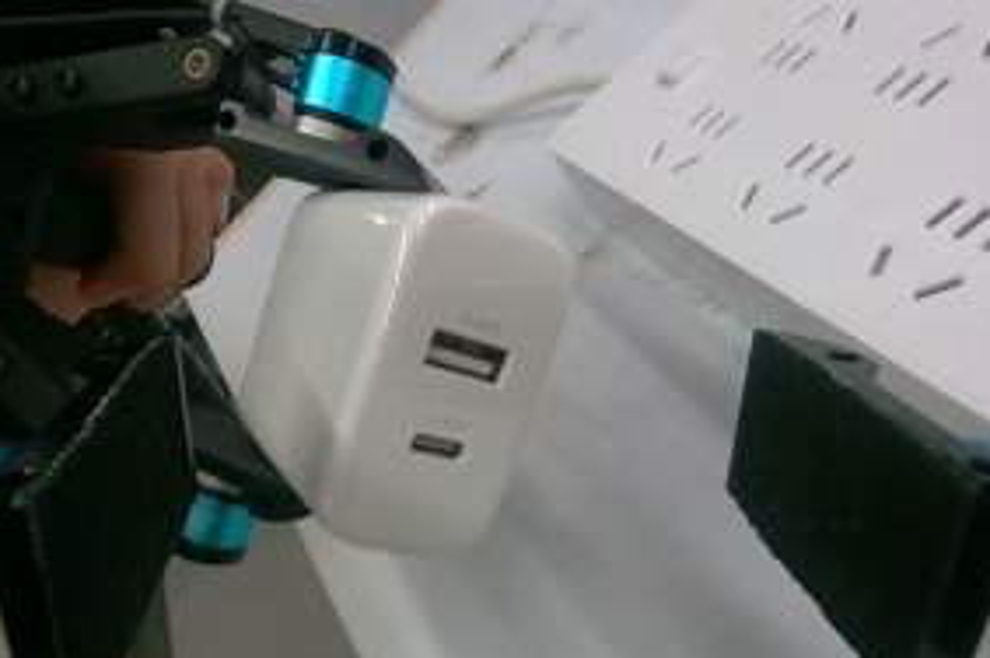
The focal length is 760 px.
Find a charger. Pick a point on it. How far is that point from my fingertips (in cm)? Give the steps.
Where the fingertips would meet: at (461, 463), depth ≈ 11.2 cm
Charger: at (421, 292), depth ≈ 9.4 cm
Ahead = object depth − fingertip depth = 9.4 − 11.2 = -1.8 cm
Right of the fingertips ≈ -0.6 cm
Down from the fingertips ≈ -2.2 cm
Total distance = √(ahead² + right² + down²) = √((-1.8)² + (-0.6)² + (-2.2)²) = 2.9 cm
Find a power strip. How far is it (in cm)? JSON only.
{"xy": [862, 162], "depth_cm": 16.7}
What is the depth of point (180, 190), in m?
0.196
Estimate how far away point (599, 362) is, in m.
0.228
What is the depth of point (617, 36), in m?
0.337
